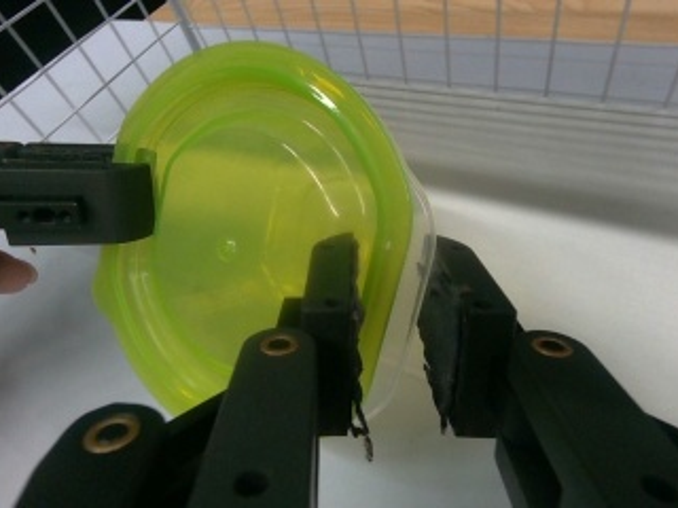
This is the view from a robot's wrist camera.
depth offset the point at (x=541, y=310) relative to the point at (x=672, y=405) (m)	0.03
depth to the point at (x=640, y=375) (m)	0.14
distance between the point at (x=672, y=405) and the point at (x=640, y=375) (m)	0.01
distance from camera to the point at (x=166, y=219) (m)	0.14
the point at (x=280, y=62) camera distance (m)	0.12
